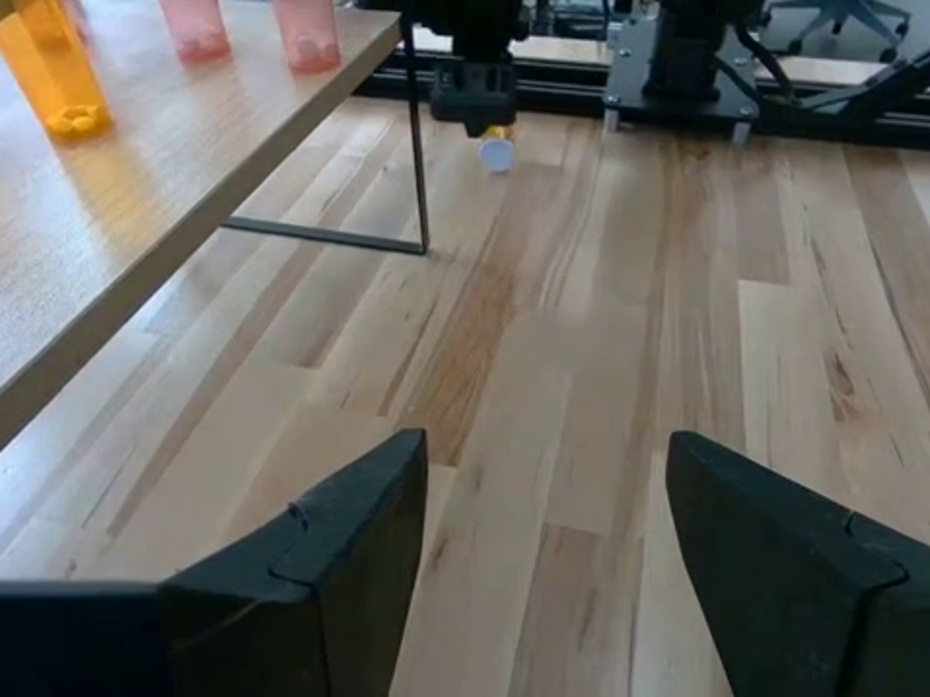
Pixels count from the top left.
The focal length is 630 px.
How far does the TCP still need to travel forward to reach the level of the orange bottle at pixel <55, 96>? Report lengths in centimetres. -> 13.6 cm.
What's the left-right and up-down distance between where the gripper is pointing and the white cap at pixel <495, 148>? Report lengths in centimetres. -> 1.7 cm left, 3.7 cm up.
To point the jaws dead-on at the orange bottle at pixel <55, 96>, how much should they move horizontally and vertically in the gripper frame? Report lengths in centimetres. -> 16.5 cm left, 6.5 cm up.
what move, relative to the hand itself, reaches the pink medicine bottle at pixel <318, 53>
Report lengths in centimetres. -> 8.7 cm left, 8.3 cm up, 19.0 cm forward.
